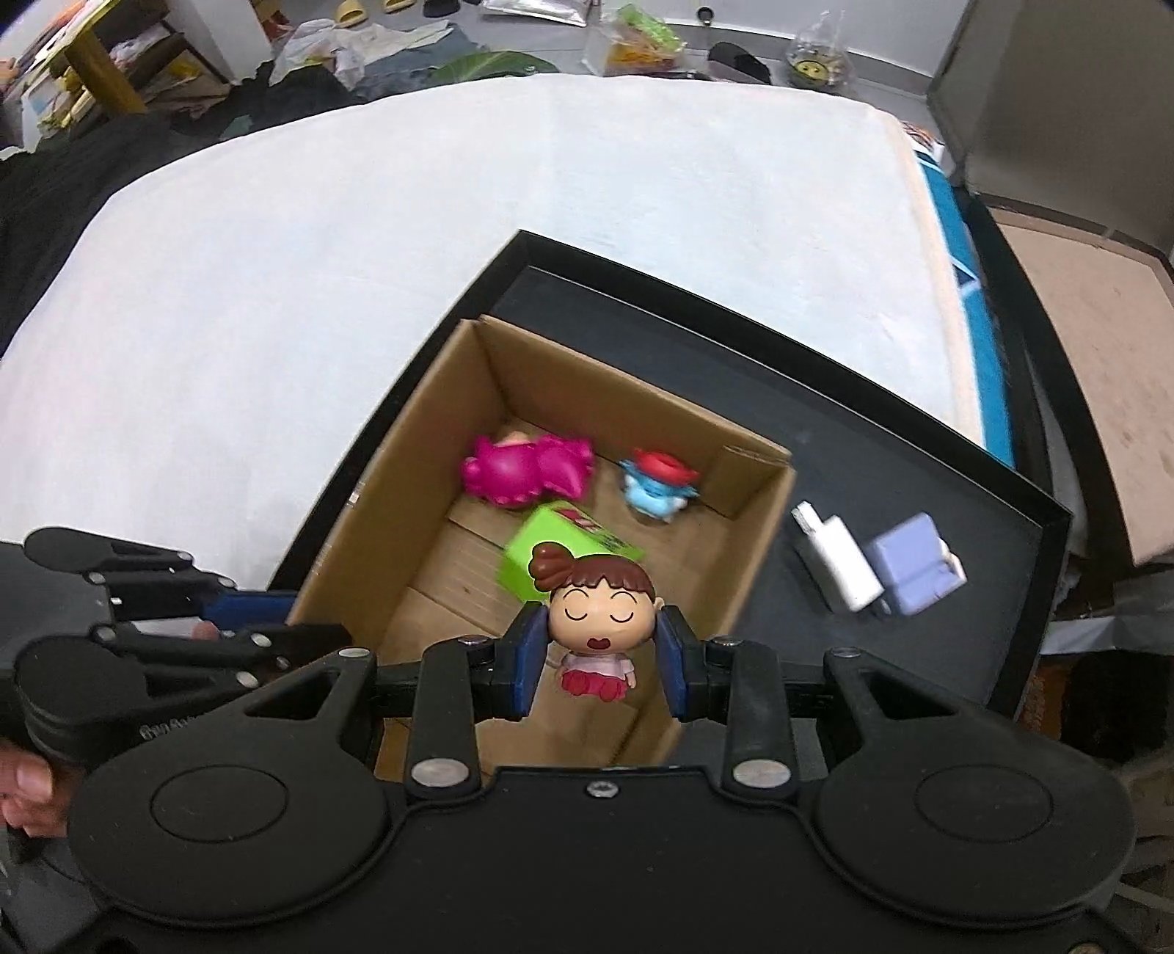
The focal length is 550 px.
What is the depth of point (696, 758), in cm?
27.3
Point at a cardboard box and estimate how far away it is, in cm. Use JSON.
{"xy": [405, 571], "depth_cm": 28.1}
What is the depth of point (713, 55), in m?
1.036
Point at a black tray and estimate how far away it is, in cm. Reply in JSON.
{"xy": [874, 461], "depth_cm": 31.4}
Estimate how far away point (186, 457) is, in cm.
34.3
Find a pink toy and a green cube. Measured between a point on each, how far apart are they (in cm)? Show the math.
Pink toy: at (511, 472), depth ~ 27.7 cm
Green cube: at (560, 521), depth ~ 25.2 cm
Gap in the image plane ~ 3.5 cm
Depth gap = 27.7 - 25.2 = 2.5 cm
Straight-line distance = sqrt(gap in the image plane**2 + depth gap**2) = sqrt(3.5**2 + 2.5**2) = 4.3 cm
